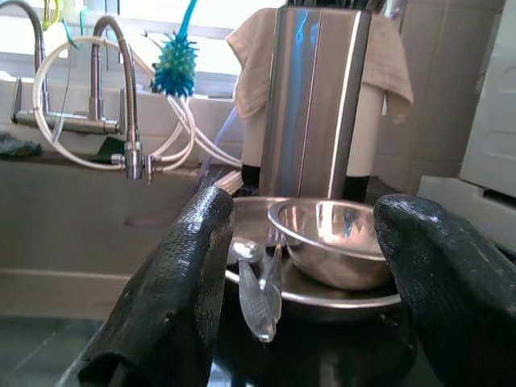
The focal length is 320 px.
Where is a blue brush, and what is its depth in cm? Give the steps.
Position in the image: (174, 78)
Edges: (164, 46), (196, 49)
Apparent span = sqrt((196 - 164)^2 + (49 - 46)^2) = 32 px
Physical span ≈ 4.7 cm
Distance from the camera = focal length * physical span / apparent span = 320 * 4.7 / 32 = 47.0 cm
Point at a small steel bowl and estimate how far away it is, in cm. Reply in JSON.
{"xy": [341, 261], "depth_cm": 22.4}
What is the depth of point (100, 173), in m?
0.58
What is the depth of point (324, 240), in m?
0.30
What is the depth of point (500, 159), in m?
0.45
